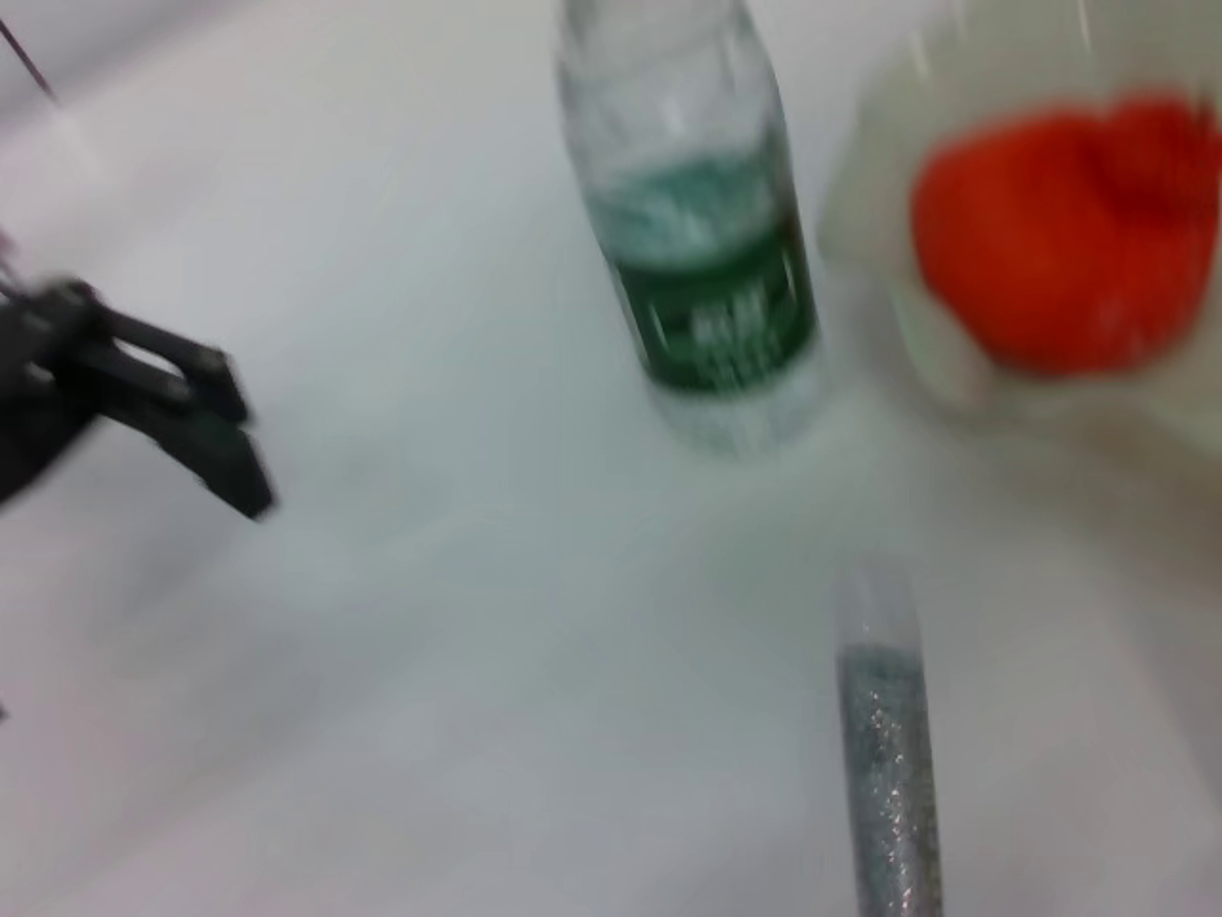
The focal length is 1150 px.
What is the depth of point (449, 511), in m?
0.395
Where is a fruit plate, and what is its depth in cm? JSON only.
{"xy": [999, 58], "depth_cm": 39.3}
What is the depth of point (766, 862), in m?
0.290
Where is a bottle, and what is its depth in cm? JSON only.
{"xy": [676, 138], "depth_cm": 29.3}
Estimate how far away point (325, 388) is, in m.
0.452
